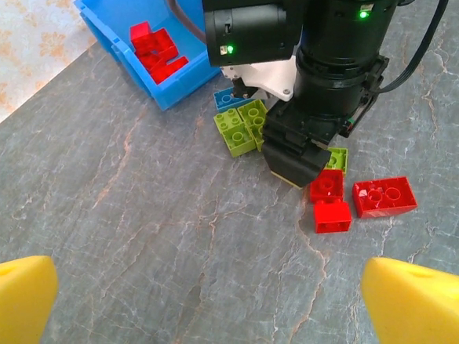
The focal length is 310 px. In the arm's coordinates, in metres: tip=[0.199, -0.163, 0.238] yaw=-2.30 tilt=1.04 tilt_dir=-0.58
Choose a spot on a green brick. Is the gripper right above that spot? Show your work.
Green brick: pixel (240, 142)
Spot straight below the gripper: (273, 326)
Gap right in the image ≈ -0.015 m
Gap up in the image ≈ 0.196 m
Image right, in the arm's axes = (cos(yaw), sin(yaw)) = (cos(-2.30), sin(-2.30)) = (-0.666, -0.746)
Image up, in the arm's axes = (-sin(yaw), cos(yaw)) = (0.746, -0.666)
Move = gap right · image right + gap up · image up = -0.015 · (-0.666, -0.746) + 0.196 · (0.746, -0.666) = (0.156, -0.119) m
Goal = tip + move = (0.199, -0.163) + (0.156, -0.119) = (0.355, -0.282) m
Distance to move = √(0.156² + (-0.119)²) = 0.196 m
Lined up (within 0.02 m)? 0.196 ≥ 0.02, so no
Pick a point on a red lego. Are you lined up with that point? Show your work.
Red lego: pixel (381, 198)
Spot straight below the gripper: (273, 326)
Gap right in the image ≈ 0.116 m
Gap up in the image ≈ 0.103 m
Image right, in the arm's axes = (cos(yaw), sin(yaw)) = (cos(-2.30), sin(-2.30)) = (-0.666, -0.746)
Image up, in the arm's axes = (-sin(yaw), cos(yaw)) = (0.746, -0.666)
Move = gap right · image right + gap up · image up = 0.116 · (-0.666, -0.746) + 0.103 · (0.746, -0.666) = (0.000, -0.155) m
Goal = tip + move = (0.199, -0.163) + (0.000, -0.155) = (0.199, -0.318) m
Distance to move = √(0.000² + (-0.155)²) = 0.155 m
Lined up (within 0.02 m)? 0.155 ≥ 0.02, so no
